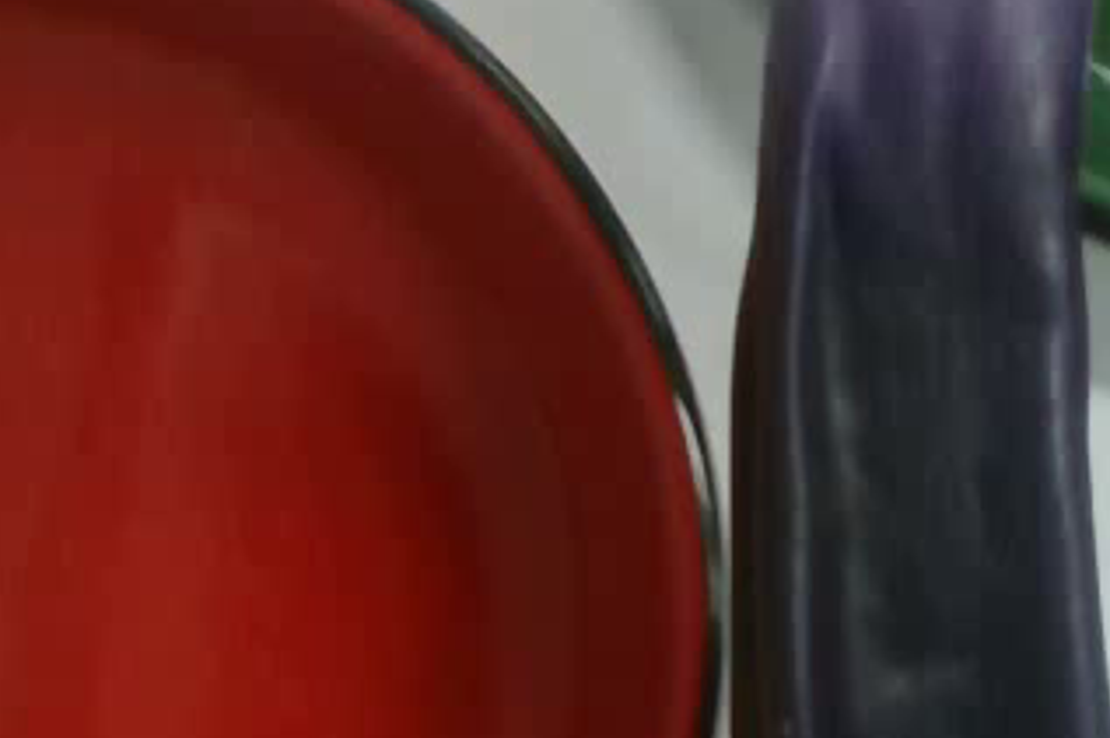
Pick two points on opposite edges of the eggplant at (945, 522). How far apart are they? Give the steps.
Physical size: about 2.9 cm
Edges: (741, 524), (1091, 521)
Apparent size = sqrt((1091 - 741)^2 + (524 - 521)^2) = 350 px
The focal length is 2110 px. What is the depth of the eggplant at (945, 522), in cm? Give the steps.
Depth = focal length * physical size / apparent size = 2110 * 2.9 / 350 = 17.5 cm
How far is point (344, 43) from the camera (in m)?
0.32
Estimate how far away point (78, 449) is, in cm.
33.4
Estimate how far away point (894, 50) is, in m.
0.18
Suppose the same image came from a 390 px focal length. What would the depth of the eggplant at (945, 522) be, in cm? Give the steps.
Depth = focal length * physical size / apparent size = 390 * 2.9 / 350 = 3.2 cm
